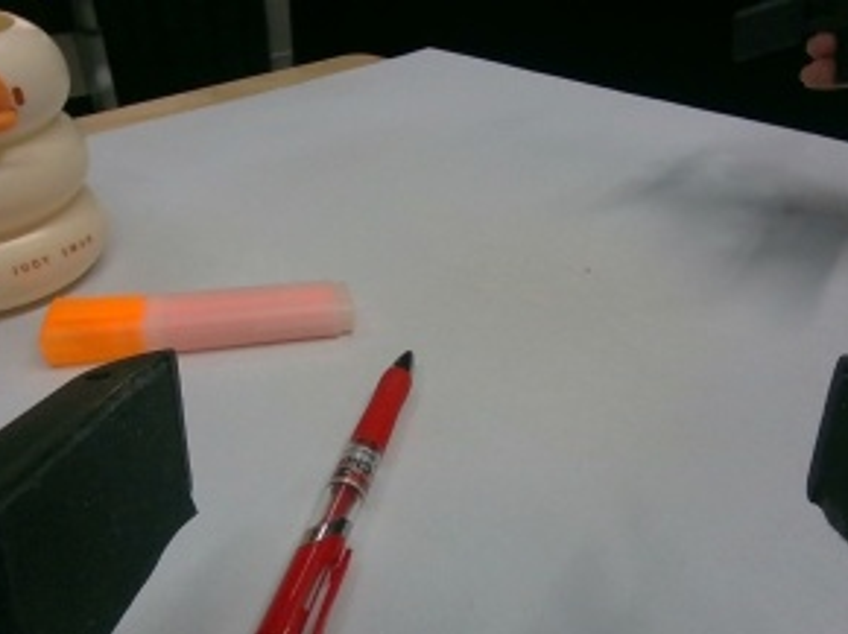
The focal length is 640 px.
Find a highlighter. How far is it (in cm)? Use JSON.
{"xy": [100, 328], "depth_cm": 23.2}
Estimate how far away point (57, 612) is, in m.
0.063
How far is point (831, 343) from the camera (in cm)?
28.4
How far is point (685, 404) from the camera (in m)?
0.243
